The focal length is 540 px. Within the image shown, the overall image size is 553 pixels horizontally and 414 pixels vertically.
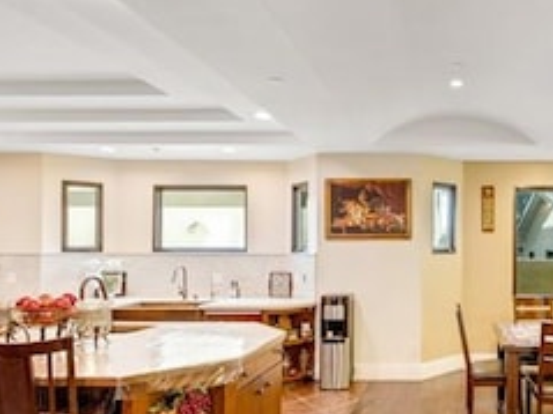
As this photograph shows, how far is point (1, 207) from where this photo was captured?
736 cm

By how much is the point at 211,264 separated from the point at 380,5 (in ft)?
16.4

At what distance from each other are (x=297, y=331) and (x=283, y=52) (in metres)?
3.80

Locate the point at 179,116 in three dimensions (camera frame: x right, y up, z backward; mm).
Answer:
(-761, 804, -5598)

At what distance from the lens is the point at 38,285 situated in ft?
23.6

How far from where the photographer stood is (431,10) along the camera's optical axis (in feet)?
8.77

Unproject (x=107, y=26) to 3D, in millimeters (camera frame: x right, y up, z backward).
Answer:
(-760, 894, -3219)

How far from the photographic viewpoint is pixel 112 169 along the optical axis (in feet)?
24.9

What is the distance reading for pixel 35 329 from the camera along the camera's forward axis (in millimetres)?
3511

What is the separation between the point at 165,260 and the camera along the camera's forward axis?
24.0 ft

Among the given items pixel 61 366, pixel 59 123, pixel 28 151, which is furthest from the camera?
pixel 28 151

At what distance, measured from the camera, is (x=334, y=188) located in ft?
20.6

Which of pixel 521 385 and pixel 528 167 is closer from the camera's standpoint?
pixel 521 385

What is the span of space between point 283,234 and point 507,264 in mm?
2842

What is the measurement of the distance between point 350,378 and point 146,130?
127 inches

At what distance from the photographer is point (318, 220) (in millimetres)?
6309

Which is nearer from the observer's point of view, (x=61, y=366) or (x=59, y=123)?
(x=61, y=366)

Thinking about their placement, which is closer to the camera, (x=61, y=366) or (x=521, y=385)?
(x=61, y=366)

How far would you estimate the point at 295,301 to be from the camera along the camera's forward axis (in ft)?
20.9

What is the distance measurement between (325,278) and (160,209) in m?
2.37

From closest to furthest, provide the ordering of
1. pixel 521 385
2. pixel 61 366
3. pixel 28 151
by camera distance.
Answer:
pixel 61 366, pixel 521 385, pixel 28 151

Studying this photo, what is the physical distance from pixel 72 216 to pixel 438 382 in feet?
15.5

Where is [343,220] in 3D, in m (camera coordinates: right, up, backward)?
(0.83, -0.17, -6.21)
